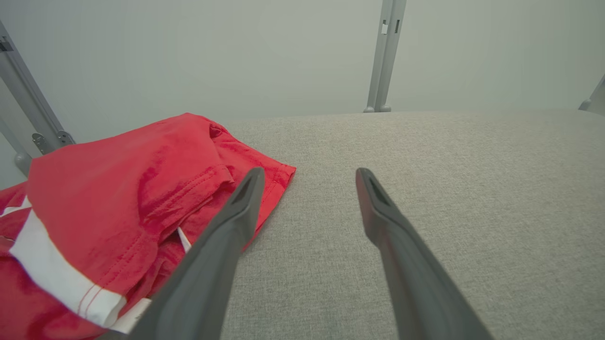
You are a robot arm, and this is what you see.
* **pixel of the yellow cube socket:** Not visible
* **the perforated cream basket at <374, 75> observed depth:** No perforated cream basket visible
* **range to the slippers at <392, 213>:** Not in this picture
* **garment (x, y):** <128, 198>
